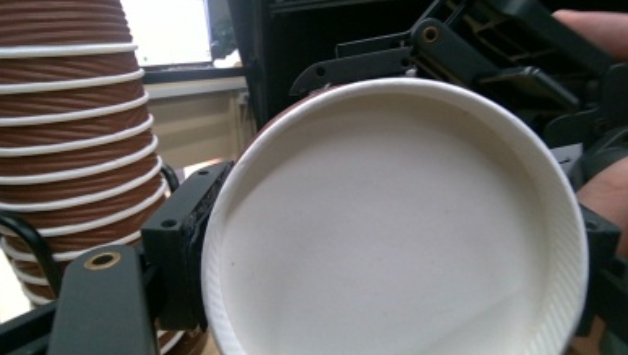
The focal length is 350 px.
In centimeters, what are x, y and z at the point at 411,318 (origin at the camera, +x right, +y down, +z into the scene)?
(2.2, 3.1, 7.7)

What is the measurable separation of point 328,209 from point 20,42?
0.15m

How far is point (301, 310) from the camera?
3.08 inches

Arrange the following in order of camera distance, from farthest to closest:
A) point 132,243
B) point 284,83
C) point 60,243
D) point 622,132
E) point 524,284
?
point 284,83 > point 132,243 > point 60,243 > point 622,132 > point 524,284

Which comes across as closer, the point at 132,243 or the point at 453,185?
the point at 453,185

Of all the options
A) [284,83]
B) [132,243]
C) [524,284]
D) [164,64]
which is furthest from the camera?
[164,64]

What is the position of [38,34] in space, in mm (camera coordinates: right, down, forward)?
(-115, -60, 149)

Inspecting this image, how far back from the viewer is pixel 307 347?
0.253ft

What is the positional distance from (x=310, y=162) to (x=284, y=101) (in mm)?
1596

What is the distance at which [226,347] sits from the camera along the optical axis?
7.2 centimetres

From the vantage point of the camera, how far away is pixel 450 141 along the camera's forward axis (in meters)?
0.08

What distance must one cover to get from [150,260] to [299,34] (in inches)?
59.55

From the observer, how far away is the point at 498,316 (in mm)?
75

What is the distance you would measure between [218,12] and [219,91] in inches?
26.21

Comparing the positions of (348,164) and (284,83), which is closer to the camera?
(348,164)

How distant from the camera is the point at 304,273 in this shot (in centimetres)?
7.8

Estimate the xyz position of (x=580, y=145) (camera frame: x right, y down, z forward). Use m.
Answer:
(0.092, -0.011, 0.119)

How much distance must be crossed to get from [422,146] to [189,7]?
2.23 meters

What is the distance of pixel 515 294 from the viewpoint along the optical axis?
0.07m

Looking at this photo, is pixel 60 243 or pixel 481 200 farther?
pixel 60 243

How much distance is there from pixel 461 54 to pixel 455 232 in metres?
0.07

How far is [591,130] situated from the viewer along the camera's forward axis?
118 mm

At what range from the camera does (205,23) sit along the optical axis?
2.05 metres
